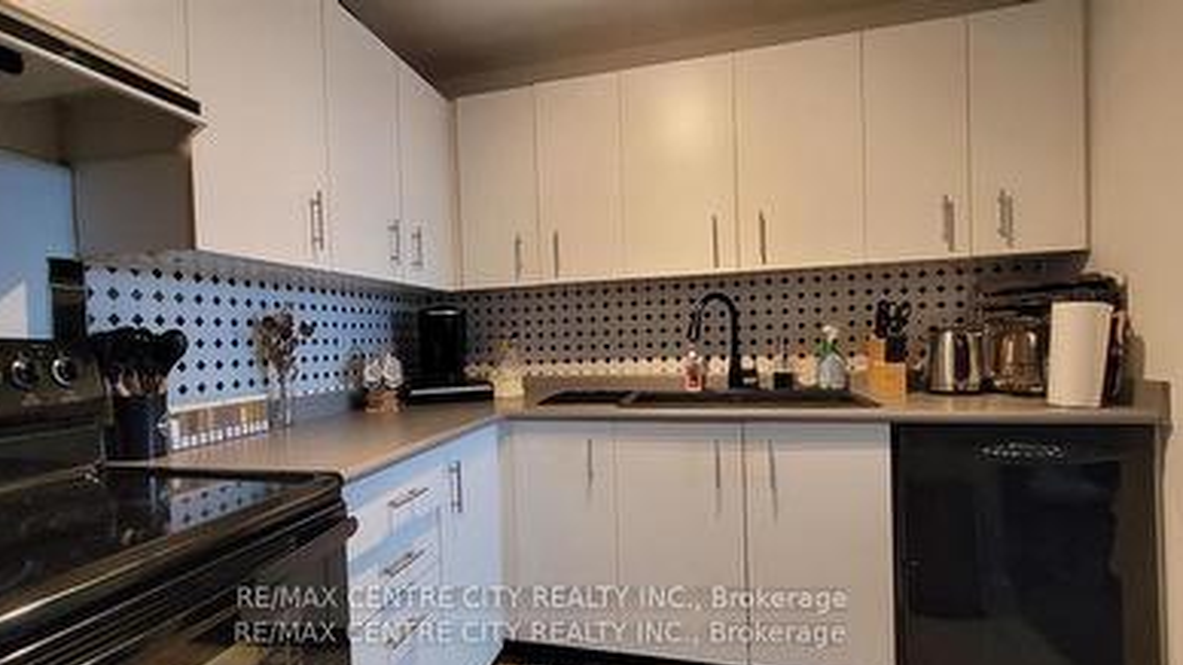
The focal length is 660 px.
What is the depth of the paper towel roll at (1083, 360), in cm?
165.9
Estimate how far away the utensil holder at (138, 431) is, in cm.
138.7
